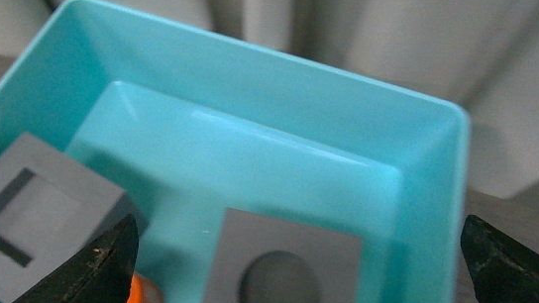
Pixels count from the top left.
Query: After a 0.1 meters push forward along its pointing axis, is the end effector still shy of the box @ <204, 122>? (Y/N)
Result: Y
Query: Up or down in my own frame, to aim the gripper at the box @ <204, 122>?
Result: Down
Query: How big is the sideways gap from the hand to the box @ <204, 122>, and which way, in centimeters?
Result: Left by 6.1 centimeters
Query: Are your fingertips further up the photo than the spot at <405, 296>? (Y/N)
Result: Y
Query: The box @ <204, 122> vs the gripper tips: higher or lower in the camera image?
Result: Higher
